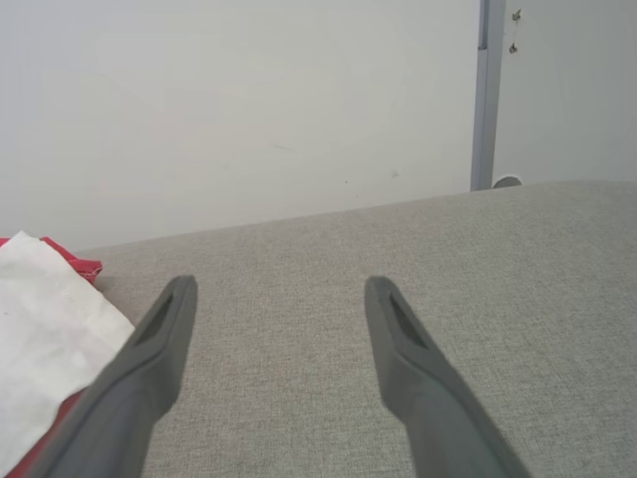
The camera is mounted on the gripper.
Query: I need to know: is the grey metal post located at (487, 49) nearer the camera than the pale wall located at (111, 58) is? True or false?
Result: false
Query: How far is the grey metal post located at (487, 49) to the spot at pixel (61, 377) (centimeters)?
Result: 56.6 cm
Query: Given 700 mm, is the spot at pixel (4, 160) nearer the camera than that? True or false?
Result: true
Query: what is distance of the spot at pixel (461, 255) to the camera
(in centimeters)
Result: 31.9 cm
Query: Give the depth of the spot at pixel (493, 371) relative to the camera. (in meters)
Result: 0.232 m
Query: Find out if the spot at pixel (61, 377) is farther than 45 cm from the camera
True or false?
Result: false
